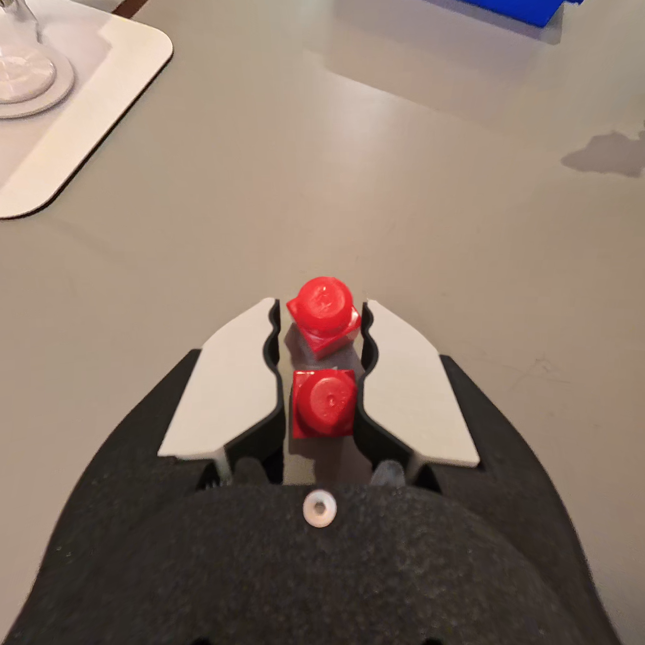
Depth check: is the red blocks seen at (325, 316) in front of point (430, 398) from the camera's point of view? No
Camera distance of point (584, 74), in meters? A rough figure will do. Point (584, 74) sits about 0.31 m away.
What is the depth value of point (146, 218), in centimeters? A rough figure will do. Roughly 19 cm.
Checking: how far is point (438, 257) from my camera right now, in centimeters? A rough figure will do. It's roughly 21 cm from the lens.
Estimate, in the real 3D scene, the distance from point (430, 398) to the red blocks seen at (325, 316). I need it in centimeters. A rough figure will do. Somewhere around 6 cm.
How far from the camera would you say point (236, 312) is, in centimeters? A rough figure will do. It's 18 cm away.
